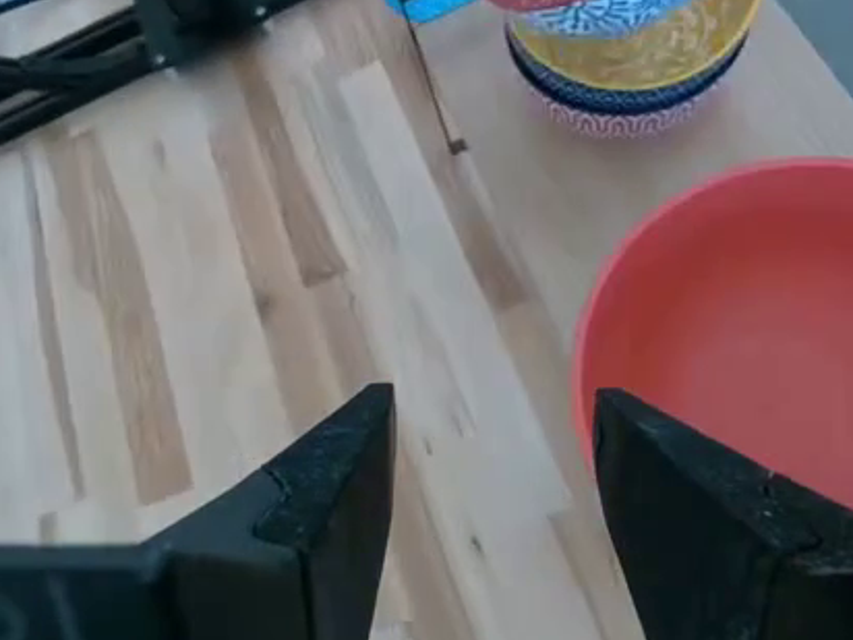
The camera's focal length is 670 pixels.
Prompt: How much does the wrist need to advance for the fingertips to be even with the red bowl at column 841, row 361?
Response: 13.0 cm

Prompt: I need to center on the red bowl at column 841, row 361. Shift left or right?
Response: right

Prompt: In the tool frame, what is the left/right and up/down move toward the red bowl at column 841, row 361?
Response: 14.2 cm to the right / 5.3 cm down

